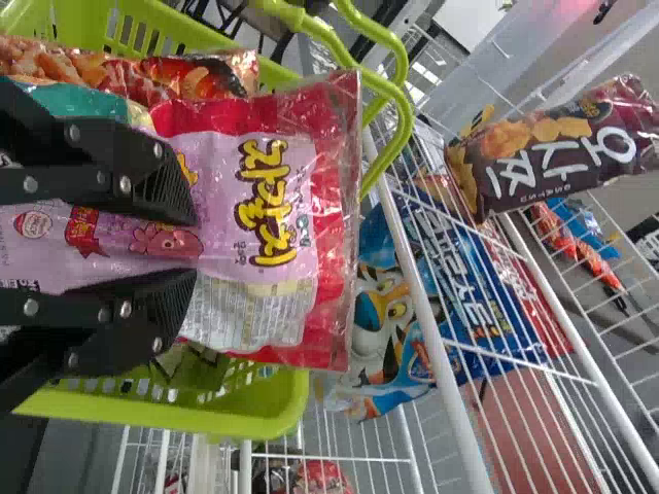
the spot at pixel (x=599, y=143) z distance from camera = 17 in.
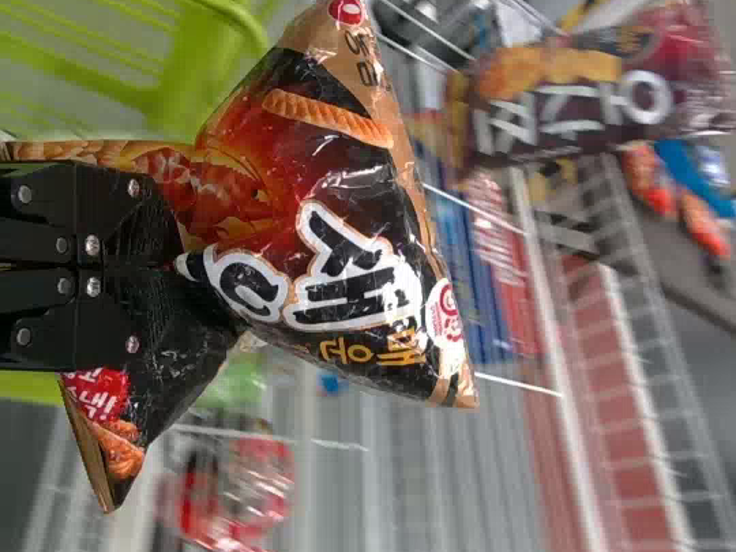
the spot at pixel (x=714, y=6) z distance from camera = 59 in.
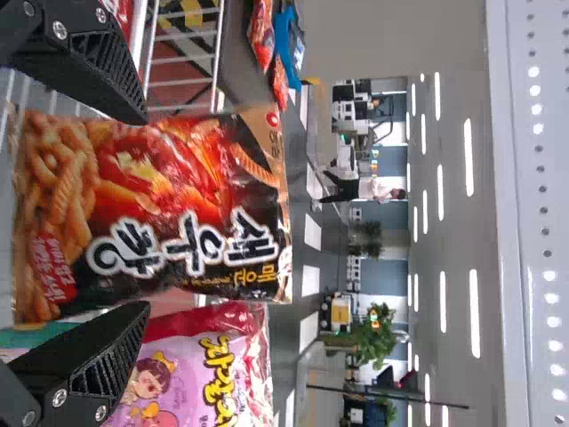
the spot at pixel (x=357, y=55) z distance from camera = 81 in.
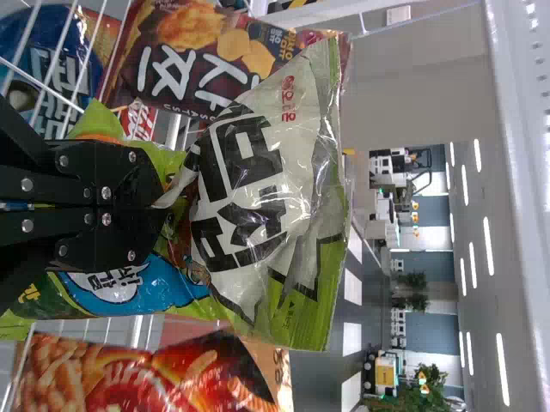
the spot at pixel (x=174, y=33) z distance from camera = 13 in.
